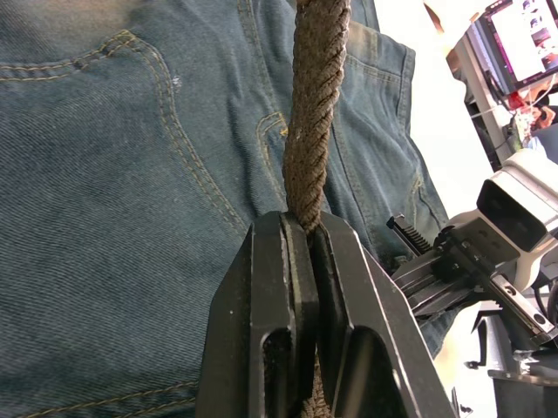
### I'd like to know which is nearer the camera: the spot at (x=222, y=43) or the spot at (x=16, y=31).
the spot at (x=16, y=31)

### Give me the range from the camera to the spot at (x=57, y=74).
15.2cm

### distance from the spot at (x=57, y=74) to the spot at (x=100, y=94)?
1.8cm

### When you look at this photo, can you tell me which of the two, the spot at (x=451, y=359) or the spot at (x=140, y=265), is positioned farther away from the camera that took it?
the spot at (x=451, y=359)

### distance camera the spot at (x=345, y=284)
6.3cm

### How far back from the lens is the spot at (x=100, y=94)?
15.9cm

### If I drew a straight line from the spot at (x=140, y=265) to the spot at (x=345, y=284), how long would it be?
11.7cm

